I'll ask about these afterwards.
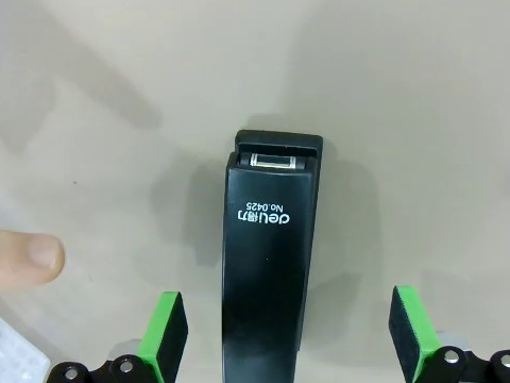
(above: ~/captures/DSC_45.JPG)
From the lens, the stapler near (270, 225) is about 0.12 m away.
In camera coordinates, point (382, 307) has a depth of 0.18 m.
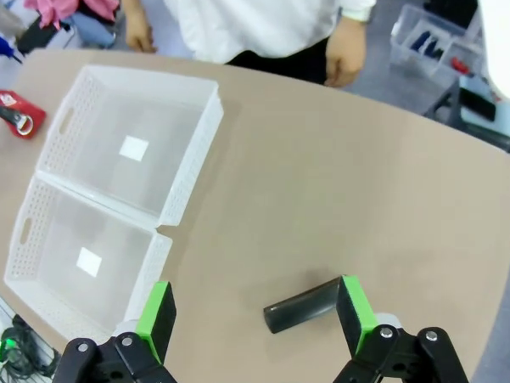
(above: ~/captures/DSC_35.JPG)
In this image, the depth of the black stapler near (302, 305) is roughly 0.35 m.
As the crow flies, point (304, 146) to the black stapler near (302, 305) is 0.22 m.
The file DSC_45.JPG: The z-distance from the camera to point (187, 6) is 0.13 m.
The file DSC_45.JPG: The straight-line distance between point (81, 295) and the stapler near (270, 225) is 0.15 m.
